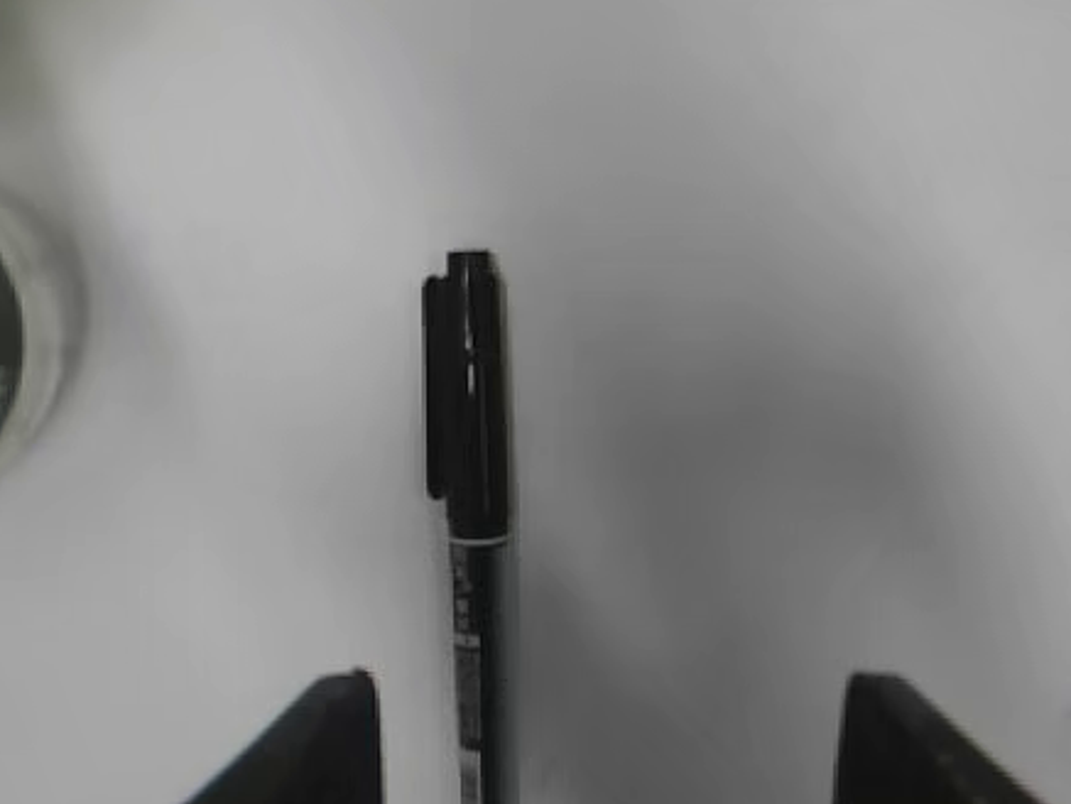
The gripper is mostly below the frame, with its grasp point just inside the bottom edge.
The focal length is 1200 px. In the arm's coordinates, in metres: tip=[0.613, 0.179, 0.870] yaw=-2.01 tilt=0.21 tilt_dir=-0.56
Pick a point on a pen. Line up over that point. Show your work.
Pen: pixel (464, 305)
Spot straight below the gripper: (585, 554)
Error right in the picture ≈ -0.020 m
Error up in the picture ≈ 0.044 m
Picture right, in the arm's axes = (cos(yaw), sin(yaw)) = (cos(-2.01), sin(-2.01)) = (-0.425, -0.905)
Picture up, in the arm's axes = (-sin(yaw), cos(yaw)) = (0.905, -0.425)
Move = error right × picture right + error up × picture up = -0.020 × (-0.425, -0.905) + 0.044 × (0.905, -0.425) = (0.048, -0.001) m
Goal = tip + move = (0.613, 0.179) + (0.048, -0.001) = (0.661, 0.178) m
Distance to move = √(0.048² + (-0.001)²) = 0.048 m
Lined up already (within 0.02 m)? 0.048 ≥ 0.02, so no
